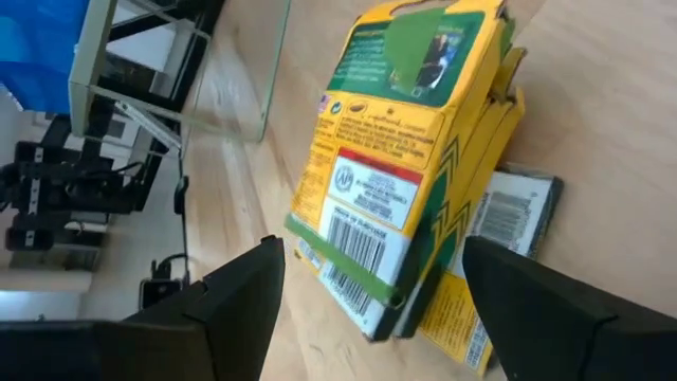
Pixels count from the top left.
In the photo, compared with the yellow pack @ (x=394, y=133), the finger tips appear lower.
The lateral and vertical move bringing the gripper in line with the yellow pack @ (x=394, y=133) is 1 centimeter right and 3 centimeters up.
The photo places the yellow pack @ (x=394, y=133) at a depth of 11 centimeters.
